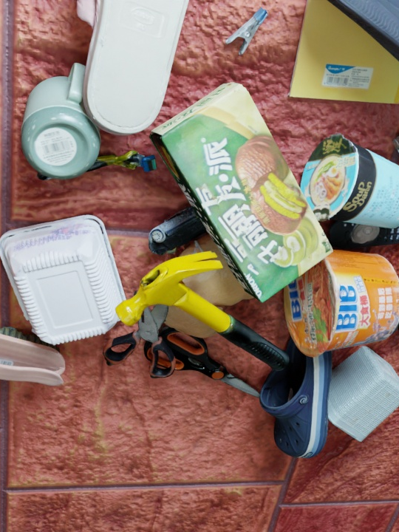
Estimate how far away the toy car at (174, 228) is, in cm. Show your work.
Edge pixels: (149, 248), (200, 218)
Real size across the line of sight ≈ 7.6 cm
Apparent size = √((200 − 149)² + (248 − 218)²) = 59 px
Focal length ≈ 680 px
Distance from the camera = focal length × real size / apparent size = 680 × 7.6 / 59 = 87.6 cm
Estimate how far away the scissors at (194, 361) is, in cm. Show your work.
Edge pixels: (143, 350), (259, 392)
Real size across the line of sight ≈ 18.7 cm
Apparent size = √((259 − 143)² + (392 − 350)²) = 123 px
Distance from the camera = focal length × real size / apparent size = 680 × 18.7 / 123 = 103.4 cm
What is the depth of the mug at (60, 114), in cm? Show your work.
Edge pixels: (74, 63), (73, 177)
Real size across the line of sight ≈ 12.3 cm
Apparent size = √((74 − 73)² + (177 − 63)²) = 114 px
Distance from the camera = focal length × real size / apparent size = 680 × 12.3 / 114 = 73.4 cm
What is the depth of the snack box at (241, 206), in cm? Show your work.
Edge pixels: (191, 105), (297, 278)
Real size across the line of sight ≈ 24.2 cm
Apparent size = √((297 − 191)² + (278 − 105)²) = 203 px
Distance from the camera = focal length × real size / apparent size = 680 × 24.2 / 203 = 81.1 cm
